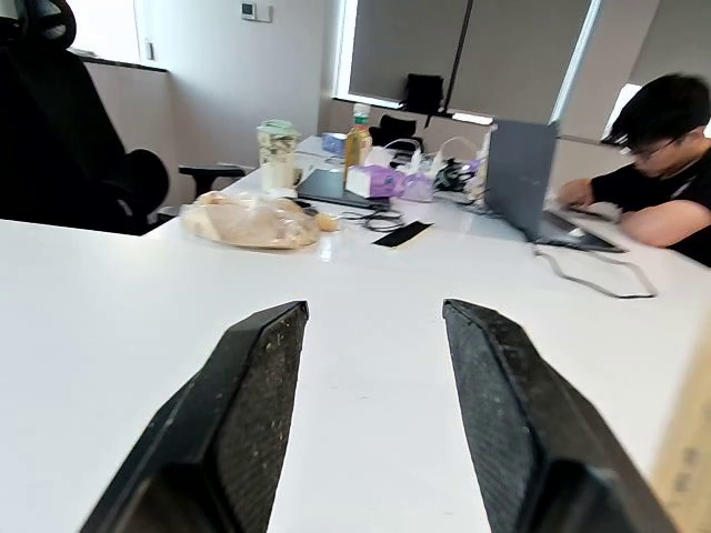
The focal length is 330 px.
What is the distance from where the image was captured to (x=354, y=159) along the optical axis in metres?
0.914

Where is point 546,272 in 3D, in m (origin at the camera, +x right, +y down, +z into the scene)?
(0.325, -0.028, 0.611)

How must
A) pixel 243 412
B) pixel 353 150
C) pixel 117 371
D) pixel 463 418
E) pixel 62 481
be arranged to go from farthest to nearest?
pixel 353 150 > pixel 117 371 > pixel 62 481 > pixel 463 418 > pixel 243 412

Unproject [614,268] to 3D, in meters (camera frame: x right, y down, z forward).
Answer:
(0.507, -0.041, 0.691)

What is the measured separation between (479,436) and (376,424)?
205 millimetres

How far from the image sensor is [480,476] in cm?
7.4

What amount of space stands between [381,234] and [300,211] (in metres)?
0.163

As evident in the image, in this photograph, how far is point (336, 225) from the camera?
24.96 inches

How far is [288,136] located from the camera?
2.352ft

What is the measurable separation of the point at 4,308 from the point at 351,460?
35.2cm

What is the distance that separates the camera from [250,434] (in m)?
0.062

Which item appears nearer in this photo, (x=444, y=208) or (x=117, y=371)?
(x=117, y=371)

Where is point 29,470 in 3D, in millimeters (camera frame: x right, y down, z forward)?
(-198, 107, 194)

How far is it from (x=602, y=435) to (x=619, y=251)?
937mm

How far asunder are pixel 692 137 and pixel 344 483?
119.4cm

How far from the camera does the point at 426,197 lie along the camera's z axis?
37.22 inches

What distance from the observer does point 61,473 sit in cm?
19.7

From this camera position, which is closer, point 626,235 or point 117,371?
point 117,371

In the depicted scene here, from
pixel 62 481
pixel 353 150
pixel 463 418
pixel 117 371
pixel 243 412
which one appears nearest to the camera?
pixel 243 412

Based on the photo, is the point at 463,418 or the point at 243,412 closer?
the point at 243,412

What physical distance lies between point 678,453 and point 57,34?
1.338 m

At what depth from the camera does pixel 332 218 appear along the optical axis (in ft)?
2.075

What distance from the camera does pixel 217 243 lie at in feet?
1.665
